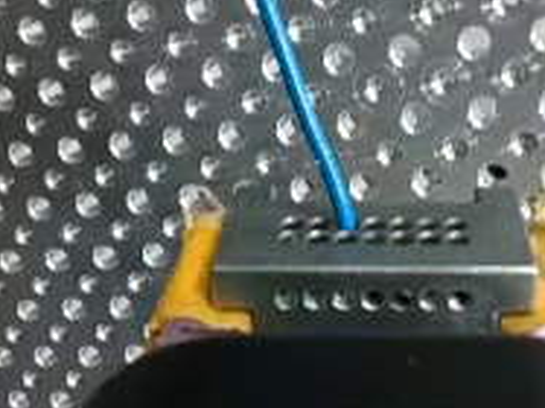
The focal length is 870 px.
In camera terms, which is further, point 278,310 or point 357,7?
point 357,7

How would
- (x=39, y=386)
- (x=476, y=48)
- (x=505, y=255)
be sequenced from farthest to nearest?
(x=39, y=386) > (x=476, y=48) > (x=505, y=255)

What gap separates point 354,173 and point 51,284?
4.88 inches

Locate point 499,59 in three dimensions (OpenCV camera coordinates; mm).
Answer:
(61, -39, 231)

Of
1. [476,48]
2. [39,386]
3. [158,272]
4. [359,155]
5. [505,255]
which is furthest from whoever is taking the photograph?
[39,386]

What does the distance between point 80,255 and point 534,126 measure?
0.531 ft

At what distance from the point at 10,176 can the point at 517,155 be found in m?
0.170

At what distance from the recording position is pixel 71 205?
0.304 m

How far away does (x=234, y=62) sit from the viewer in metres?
0.262

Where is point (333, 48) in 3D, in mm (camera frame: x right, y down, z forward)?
(17, -44, 247)

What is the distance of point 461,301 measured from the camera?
0.367 feet

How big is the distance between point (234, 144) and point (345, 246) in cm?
16.0

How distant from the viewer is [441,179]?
0.251 meters

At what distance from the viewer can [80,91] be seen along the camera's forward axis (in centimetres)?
28.5

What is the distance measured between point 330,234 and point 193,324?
22 mm

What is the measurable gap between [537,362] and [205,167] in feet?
0.669

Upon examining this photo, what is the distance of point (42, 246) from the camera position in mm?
315

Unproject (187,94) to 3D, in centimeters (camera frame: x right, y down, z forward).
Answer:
(-2.5, -3.3, 27.1)

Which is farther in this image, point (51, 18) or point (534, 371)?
point (51, 18)

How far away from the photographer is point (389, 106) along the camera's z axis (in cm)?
24.8

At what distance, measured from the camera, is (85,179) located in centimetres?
29.8

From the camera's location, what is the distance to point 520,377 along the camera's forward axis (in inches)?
3.22

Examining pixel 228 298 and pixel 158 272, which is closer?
pixel 228 298
